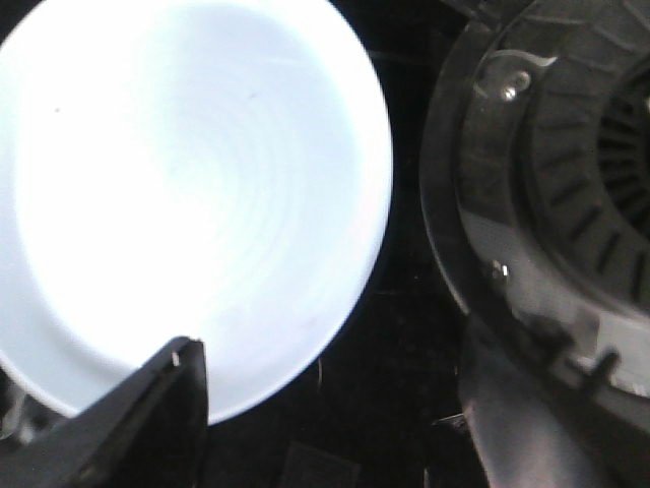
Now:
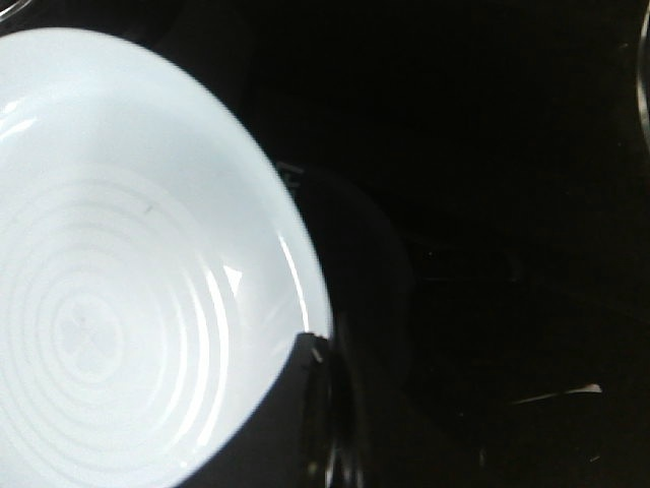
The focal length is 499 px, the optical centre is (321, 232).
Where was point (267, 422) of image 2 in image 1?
on the gripper
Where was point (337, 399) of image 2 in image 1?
on the gripper
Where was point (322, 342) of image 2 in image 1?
on the gripper
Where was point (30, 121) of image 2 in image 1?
out of view
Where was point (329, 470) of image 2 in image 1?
on the gripper
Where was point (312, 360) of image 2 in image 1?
on the gripper
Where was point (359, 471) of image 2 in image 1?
on the gripper
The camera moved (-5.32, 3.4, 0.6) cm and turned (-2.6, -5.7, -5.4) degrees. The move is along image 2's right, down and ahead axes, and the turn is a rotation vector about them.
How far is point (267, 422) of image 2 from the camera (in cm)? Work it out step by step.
Same point in image 1: it moves with the camera, so can't triangulate
Estimated depth ≈ 7.7 cm
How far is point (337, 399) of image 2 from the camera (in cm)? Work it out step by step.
Same point in image 1: it moves with the camera, so can't triangulate
Estimated depth ≈ 9.8 cm
